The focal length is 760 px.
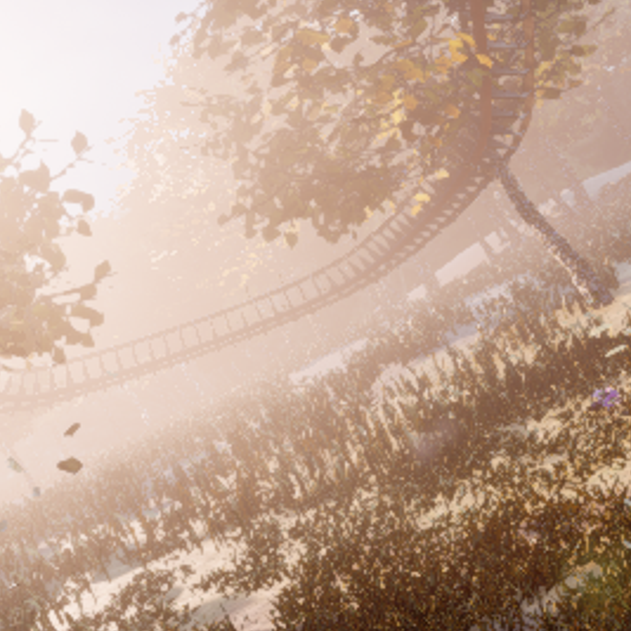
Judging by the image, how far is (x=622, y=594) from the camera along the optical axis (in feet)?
24.9

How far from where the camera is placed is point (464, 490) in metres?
14.4

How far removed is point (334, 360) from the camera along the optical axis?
5114 cm

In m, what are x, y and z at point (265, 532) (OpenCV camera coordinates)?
(-1.13, 5.04, 17.08)

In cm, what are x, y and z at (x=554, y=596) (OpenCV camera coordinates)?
(276, 326, 847)

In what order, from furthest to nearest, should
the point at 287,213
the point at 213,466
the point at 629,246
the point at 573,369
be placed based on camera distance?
the point at 629,246 → the point at 213,466 → the point at 287,213 → the point at 573,369

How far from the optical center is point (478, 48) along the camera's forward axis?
22.3 m

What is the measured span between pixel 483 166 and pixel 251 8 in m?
9.96

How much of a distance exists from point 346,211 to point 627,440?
14510 millimetres

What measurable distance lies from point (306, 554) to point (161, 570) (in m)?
5.16

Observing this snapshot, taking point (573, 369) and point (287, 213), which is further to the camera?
point (287, 213)

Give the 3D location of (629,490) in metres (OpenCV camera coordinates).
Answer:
(4.58, 2.57, 10.80)

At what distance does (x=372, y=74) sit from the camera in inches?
997

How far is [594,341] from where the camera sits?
2012cm

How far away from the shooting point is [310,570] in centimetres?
1213

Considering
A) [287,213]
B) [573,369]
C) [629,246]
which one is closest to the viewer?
[573,369]

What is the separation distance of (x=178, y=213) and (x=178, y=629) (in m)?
48.6

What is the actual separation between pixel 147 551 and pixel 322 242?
5500cm

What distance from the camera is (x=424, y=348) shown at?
3300 cm

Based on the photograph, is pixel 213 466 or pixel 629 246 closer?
pixel 213 466

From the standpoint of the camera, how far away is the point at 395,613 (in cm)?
961

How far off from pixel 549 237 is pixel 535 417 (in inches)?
467
